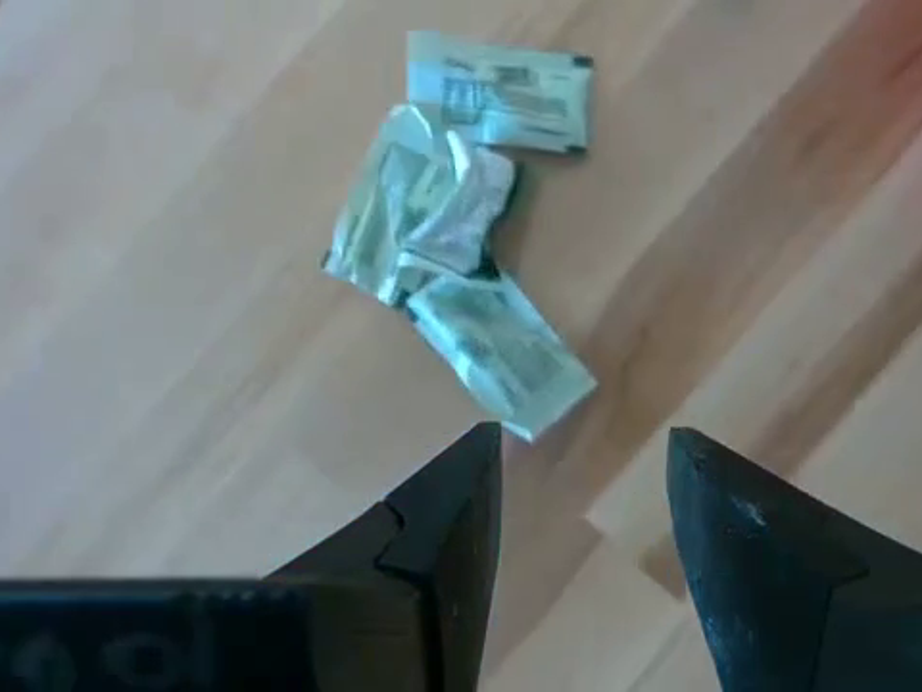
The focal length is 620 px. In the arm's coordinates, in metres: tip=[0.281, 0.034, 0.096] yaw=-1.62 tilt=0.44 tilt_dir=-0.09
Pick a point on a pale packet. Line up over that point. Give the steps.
Pale packet: pixel (525, 377)
Where the gripper would land: (561, 436)
Error right in the picture ≈ -0.013 m
Error up in the picture ≈ 0.019 m
Picture right, in the arm's axes = (cos(yaw), sin(yaw)) = (cos(-1.62), sin(-1.62)) = (-0.049, -0.999)
Picture up, in the arm's axes = (-sin(yaw), cos(yaw)) = (0.999, -0.049)
Move = error right × picture right + error up × picture up = -0.013 × (-0.049, -0.999) + 0.019 × (0.999, -0.049) = (0.020, 0.012) m
Target = tip + move = (0.281, 0.034) + (0.020, 0.012) = (0.301, 0.046) m
Length of the move = √(0.020² + 0.012²) = 0.023 m
Lined up already (within 0.02 m)? 0.023 ≥ 0.02, so no
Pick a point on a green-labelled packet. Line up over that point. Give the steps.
Green-labelled packet: pixel (431, 189)
Where the gripper would land: (561, 436)
Error right in the picture ≈ -0.044 m
Error up in the picture ≈ 0.083 m
Picture right, in the arm's axes = (cos(yaw), sin(yaw)) = (cos(-1.62), sin(-1.62)) = (-0.049, -0.999)
Picture up, in the arm's axes = (-sin(yaw), cos(yaw)) = (0.999, -0.049)
Move = error right × picture right + error up × picture up = -0.044 × (-0.049, -0.999) + 0.083 × (0.999, -0.049) = (0.085, 0.040) m
Target = tip + move = (0.281, 0.034) + (0.085, 0.040) = (0.366, 0.074) m
Length of the move = √(0.085² + 0.040²) = 0.094 m
Lined up already (within 0.02 m)? 0.094 ≥ 0.02, so no
